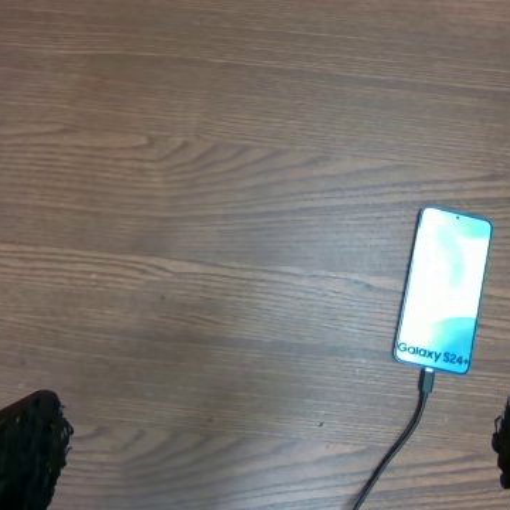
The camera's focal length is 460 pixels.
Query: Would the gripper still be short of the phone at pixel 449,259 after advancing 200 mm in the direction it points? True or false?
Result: True.
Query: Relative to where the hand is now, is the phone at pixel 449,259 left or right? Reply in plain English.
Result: With the gripper as reference, the phone at pixel 449,259 sits to the right.
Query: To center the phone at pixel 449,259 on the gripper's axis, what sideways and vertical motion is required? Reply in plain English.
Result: Aligning the claw with the phone at pixel 449,259 in the tool frame takes 157 mm to the right and 133 mm down.
